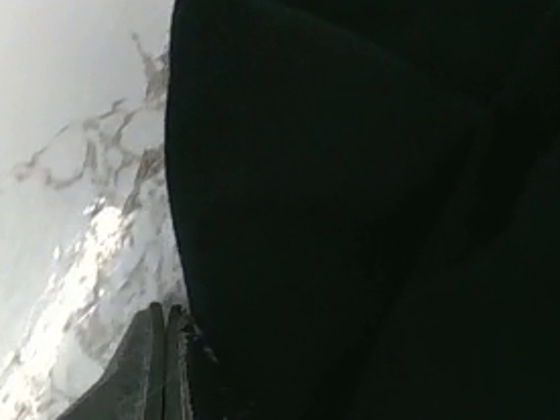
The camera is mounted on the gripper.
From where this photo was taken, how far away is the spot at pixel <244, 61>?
0.149 metres
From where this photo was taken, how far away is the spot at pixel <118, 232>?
0.153 metres
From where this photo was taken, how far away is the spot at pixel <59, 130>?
0.154 metres
